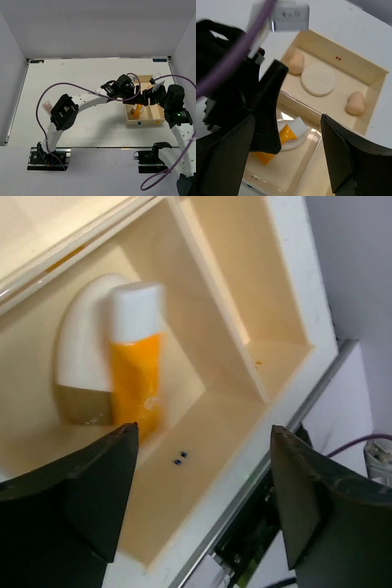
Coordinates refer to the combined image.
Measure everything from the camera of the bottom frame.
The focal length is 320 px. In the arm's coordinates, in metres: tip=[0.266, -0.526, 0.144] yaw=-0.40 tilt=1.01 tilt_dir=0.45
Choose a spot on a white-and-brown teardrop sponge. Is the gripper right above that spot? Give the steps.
White-and-brown teardrop sponge: pixel (79, 363)
Where the gripper would land: (119, 406)
Offset right in the image ≈ -0.019 m
Offset up in the image ≈ 0.027 m
Image right, in the arm's axes = (cos(yaw), sin(yaw)) = (cos(-0.40), sin(-0.40)) = (0.921, -0.389)
Image up, in the arm's axes = (-sin(yaw), cos(yaw)) = (0.389, 0.921)
Move = offset right * image right + offset up * image up = -0.019 * (0.921, -0.389) + 0.027 * (0.389, 0.921) = (-0.007, 0.032) m
Target = tip + move = (0.266, -0.526) + (-0.007, 0.032) = (0.259, -0.494) m
Length of the move = sqrt((-0.007)^2 + 0.032^2) = 0.033 m
Lined up (within 0.02 m)? 0.033 >= 0.02, so no
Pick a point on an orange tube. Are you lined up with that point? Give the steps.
Orange tube: pixel (135, 371)
Where the gripper would land: (119, 406)
Offset right in the image ≈ 0.001 m
Offset up in the image ≈ 0.022 m
Image right, in the arm's axes = (cos(yaw), sin(yaw)) = (cos(-0.40), sin(-0.40)) = (0.921, -0.389)
Image up, in the arm's axes = (-sin(yaw), cos(yaw)) = (0.389, 0.921)
Move = offset right * image right + offset up * image up = 0.001 * (0.921, -0.389) + 0.022 * (0.389, 0.921) = (0.009, 0.020) m
Target = tip + move = (0.266, -0.526) + (0.009, 0.020) = (0.275, -0.506) m
Length of the move = sqrt(0.009^2 + 0.020^2) = 0.022 m
Lined up (within 0.02 m)? 0.022 >= 0.02, so no
